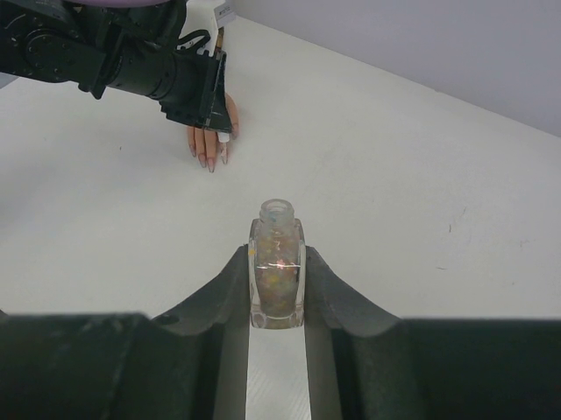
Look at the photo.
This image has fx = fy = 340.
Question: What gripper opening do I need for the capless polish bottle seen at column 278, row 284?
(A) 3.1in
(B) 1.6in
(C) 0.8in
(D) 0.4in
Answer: C

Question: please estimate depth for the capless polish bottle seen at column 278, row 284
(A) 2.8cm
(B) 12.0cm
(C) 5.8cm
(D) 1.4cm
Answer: B

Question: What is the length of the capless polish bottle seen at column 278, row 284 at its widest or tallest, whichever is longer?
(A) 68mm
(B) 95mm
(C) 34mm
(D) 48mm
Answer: D

